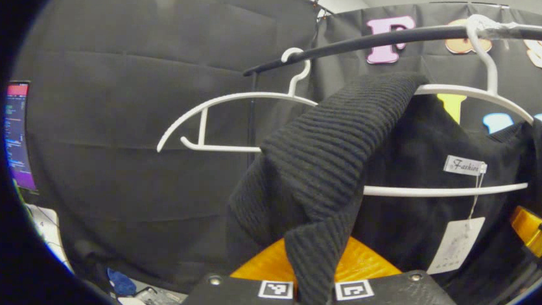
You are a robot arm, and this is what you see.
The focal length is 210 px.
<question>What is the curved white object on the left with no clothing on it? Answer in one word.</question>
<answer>Hanger</answer>
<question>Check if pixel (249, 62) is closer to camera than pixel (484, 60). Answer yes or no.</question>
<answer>no</answer>
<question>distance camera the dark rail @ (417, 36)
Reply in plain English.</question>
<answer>Somewhere near 0.148 m.</answer>
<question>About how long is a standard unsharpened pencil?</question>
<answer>A standard unsharpened pencil is about 19 centimetres long.</answer>
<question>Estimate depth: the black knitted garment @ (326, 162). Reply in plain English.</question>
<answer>The depth is 0.083 m.</answer>
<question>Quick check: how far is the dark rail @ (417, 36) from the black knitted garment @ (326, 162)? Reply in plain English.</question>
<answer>I get 0.208 m.</answer>
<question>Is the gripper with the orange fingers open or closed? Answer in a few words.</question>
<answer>Closed on dark fabric</answer>
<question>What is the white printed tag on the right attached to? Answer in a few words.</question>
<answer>The black garment</answer>
